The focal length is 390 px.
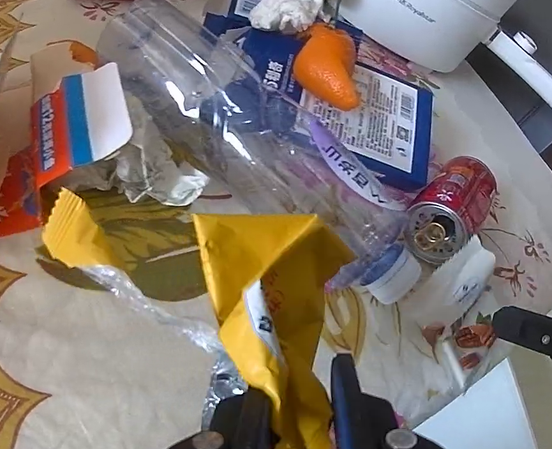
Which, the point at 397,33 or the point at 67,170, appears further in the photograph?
the point at 397,33

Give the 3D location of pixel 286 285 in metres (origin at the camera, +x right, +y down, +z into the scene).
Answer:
(0.003, 0.019, 0.121)

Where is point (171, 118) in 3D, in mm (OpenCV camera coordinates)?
(-55, -57, 199)

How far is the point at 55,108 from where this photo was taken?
176 millimetres

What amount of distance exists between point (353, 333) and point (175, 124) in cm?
15.2

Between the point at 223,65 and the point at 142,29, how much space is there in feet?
0.17

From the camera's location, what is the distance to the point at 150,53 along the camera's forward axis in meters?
0.19

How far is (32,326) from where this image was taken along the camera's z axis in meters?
0.15

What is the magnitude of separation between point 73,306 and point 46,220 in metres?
0.05

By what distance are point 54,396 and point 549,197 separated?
53.9 cm

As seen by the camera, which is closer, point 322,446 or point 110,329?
point 322,446

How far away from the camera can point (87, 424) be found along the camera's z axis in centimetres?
14.2

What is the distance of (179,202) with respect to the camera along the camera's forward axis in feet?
0.66

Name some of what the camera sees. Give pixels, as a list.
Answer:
- yellow wrapper (269, 301)

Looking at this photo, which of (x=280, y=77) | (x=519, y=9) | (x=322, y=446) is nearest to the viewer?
(x=322, y=446)

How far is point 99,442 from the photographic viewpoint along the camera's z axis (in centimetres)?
13.9

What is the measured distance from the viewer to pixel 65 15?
28.4cm

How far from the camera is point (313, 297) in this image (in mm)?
130
